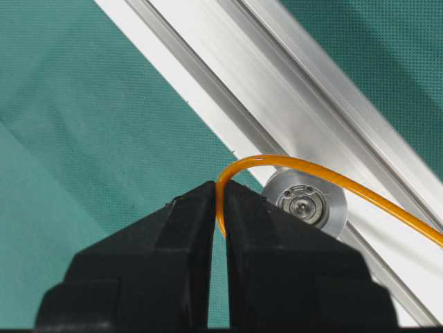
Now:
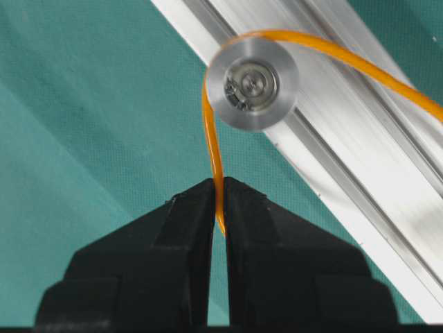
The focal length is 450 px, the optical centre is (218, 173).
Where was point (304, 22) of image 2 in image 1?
[349, 136]
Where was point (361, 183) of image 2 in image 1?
[412, 286]
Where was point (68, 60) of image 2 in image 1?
[120, 162]
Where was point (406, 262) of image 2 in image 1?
out of view
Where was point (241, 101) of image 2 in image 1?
hidden
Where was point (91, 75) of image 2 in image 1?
[142, 175]
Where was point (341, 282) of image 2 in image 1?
on the gripper
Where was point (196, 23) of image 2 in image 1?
[244, 137]
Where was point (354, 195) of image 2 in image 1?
[405, 298]
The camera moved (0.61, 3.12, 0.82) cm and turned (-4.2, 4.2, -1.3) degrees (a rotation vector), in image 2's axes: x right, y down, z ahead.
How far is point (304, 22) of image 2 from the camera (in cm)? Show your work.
Match in image 1: (349, 136)
Lens distortion: small
Without the rotation = (349, 136) rotated by (4.2, -4.2, 1.3) degrees = (316, 106)
Parallax in y = 106 - 22 = 84 px
Pixels from centre = 106 - 173 = -67 px
Depth = (focal length * move down - pixels from centre * move ahead) / parallax = (450 * 3.12 - (-67) * 0.82) / 84 = (1404 - (-54.94)) / 84 = 1458.94 / 84 = 17.4 cm
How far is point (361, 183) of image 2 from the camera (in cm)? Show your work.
Match in image 1: (412, 286)
Lens distortion: small
Without the rotation = (412, 286) rotated by (4.2, -4.2, 1.3) degrees = (369, 253)
Parallax in y = 253 - 183 = 70 px
Pixels from centre = 253 - 173 = 80 px
Depth = (focal length * move down - pixels from centre * move ahead) / parallax = (450 * 3.12 - 80 * 0.82) / 70 = (1404 - 65.6) / 70 = 1338.4 / 70 = 19.1 cm
